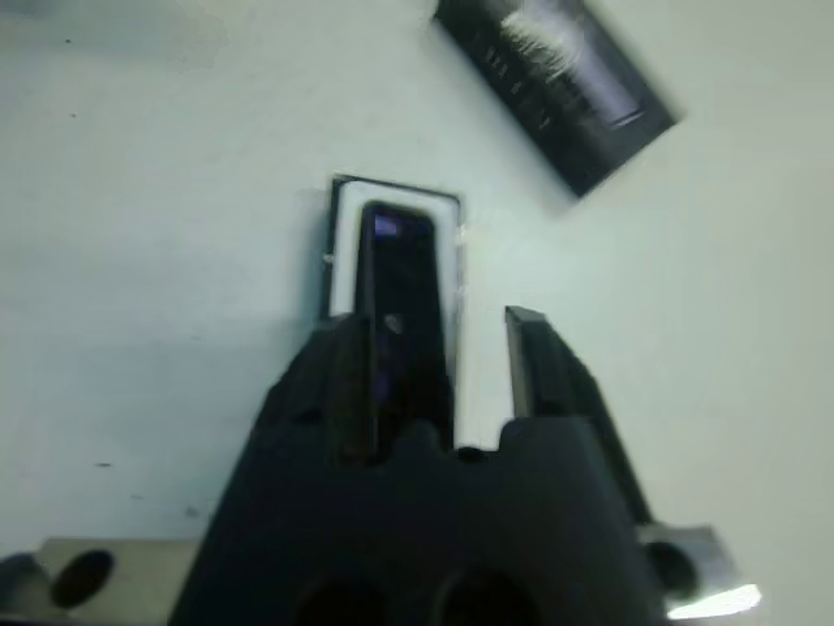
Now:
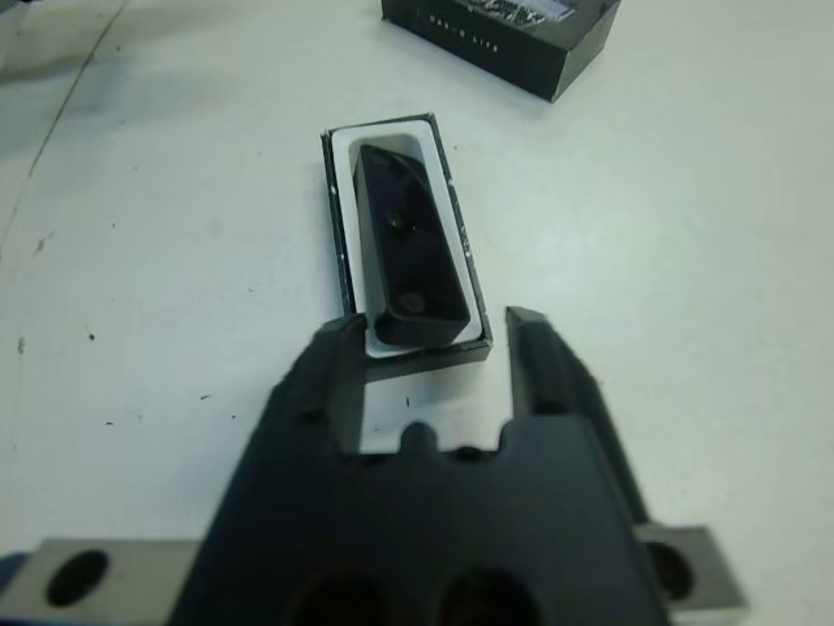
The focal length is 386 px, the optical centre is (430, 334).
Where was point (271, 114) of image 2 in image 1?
[269, 96]
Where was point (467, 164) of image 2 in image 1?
[477, 245]
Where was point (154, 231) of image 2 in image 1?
[79, 213]
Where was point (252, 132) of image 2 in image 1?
[239, 112]
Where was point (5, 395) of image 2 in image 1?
out of view
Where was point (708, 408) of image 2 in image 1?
hidden
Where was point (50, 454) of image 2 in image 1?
out of view
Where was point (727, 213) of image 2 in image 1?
[690, 373]
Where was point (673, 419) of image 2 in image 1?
hidden
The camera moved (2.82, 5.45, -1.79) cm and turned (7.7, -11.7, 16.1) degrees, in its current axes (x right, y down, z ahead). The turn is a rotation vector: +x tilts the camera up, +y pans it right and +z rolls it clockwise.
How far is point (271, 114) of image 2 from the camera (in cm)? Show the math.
Match in image 1: (269, 96)
Lens distortion: small
Without the rotation = (269, 96) rotated by (-7.7, 11.7, -16.1) degrees = (317, 211)
Disparity in y = 211 - 114 = 97 px
Pixels from centre = 211 - 334 = -123 px
Depth = (focal length · move down - pixels from centre · move ahead) / disparity = (386 · 5.45 - (-123) · (-1.79)) / 97 = (2103.7 - 220.17) / 97 = 1883.53 / 97 = 19.4 cm
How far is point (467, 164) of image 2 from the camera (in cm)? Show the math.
Match in image 1: (477, 245)
Lens distortion: small
Without the rotation = (477, 245) rotated by (-7.7, 11.7, -16.1) degrees = (537, 275)
Disparity in y = 275 - 164 = 111 px
Pixels from centre = 275 - 334 = -59 px
Depth = (focal length · move down - pixels from centre · move ahead) / disparity = (386 · 5.45 - (-59) · (-1.79)) / 111 = (2103.7 - 105.61) / 111 = 1998.09 / 111 = 18.0 cm
